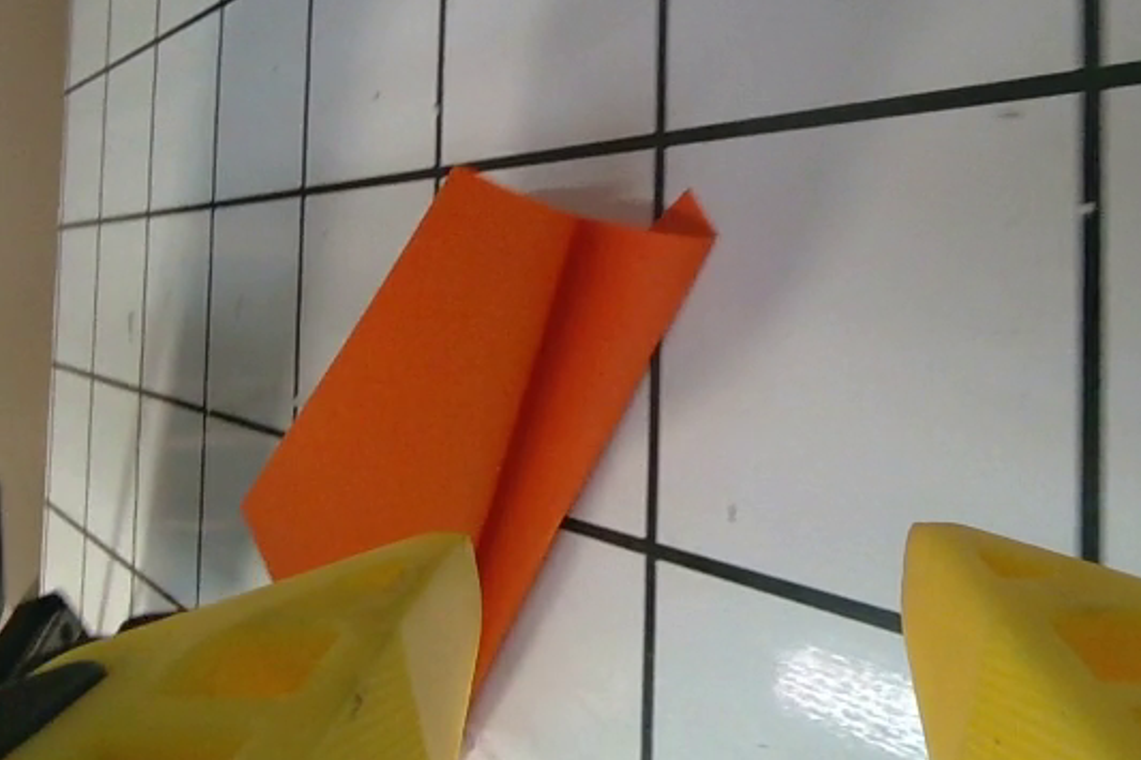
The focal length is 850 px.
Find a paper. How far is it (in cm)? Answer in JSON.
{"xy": [465, 412], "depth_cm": 19.8}
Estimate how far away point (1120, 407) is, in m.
0.137
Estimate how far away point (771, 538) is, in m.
0.182
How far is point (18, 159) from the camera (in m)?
0.646
